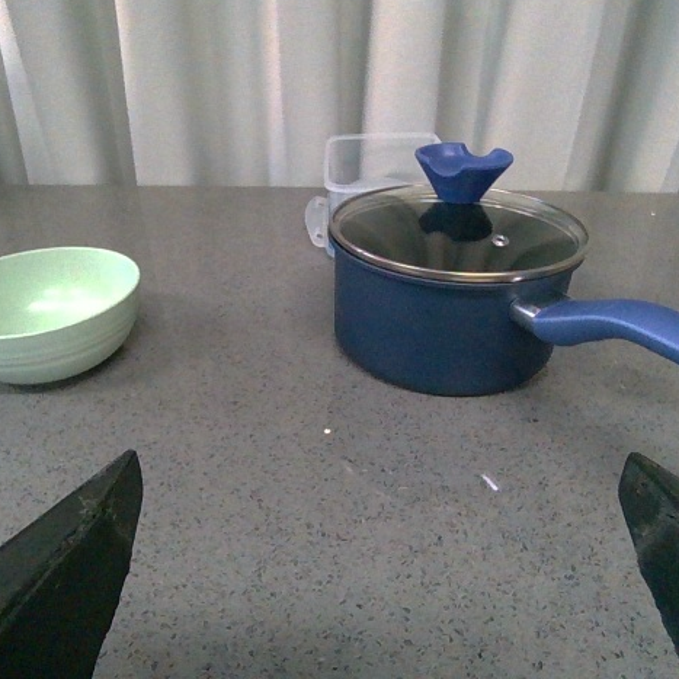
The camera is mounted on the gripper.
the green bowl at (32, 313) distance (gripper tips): 41.0 cm.
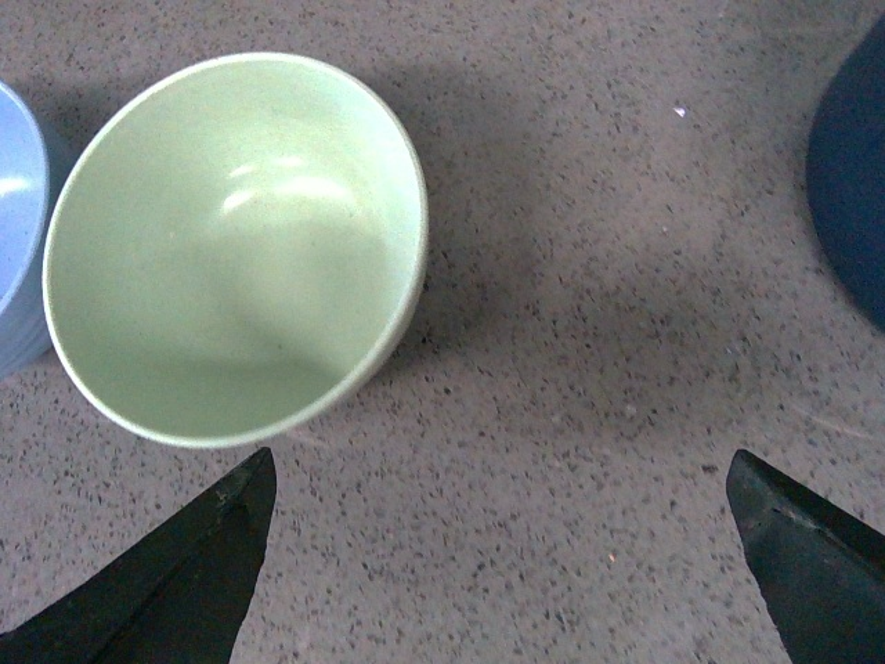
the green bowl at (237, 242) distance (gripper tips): 17.9 cm.
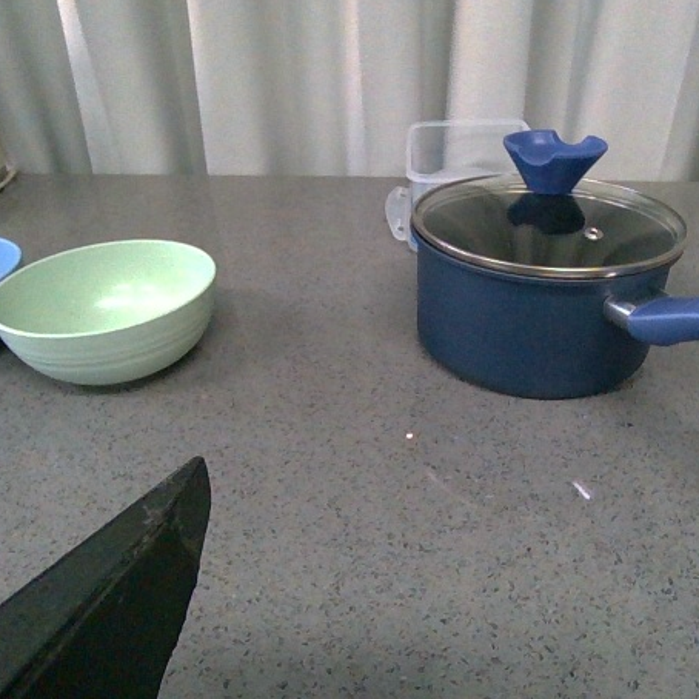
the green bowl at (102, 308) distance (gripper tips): 41.3 cm.
